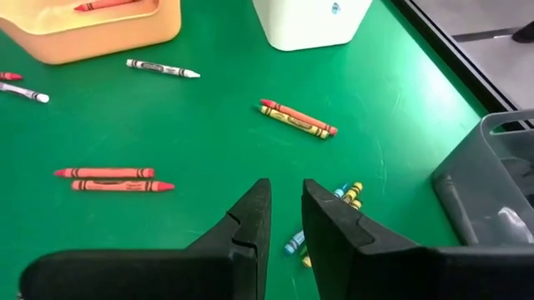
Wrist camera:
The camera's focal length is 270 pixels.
Aligning the TCP with the grey bin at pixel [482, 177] requires a shift to the right.
From the fingertips, the distance to the yellow crayon at pixel [312, 129] comes to 192mm.
The grey bin lies ahead of the gripper tips, along the gripper axis, by 95mm.
